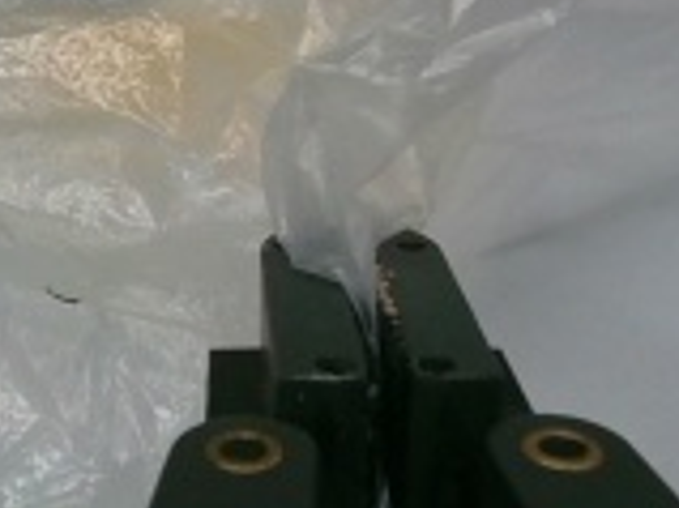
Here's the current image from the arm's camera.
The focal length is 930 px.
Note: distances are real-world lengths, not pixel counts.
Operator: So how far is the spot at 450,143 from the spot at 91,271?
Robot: Somewhere around 75mm.
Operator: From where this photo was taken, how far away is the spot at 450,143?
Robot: I'd say 167mm.
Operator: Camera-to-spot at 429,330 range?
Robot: It's roughly 85mm from the lens.
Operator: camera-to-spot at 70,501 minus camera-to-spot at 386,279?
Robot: Something like 73mm.
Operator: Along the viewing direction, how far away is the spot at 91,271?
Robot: That's 183mm.
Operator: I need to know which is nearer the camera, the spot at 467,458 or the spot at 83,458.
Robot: Going with the spot at 467,458.
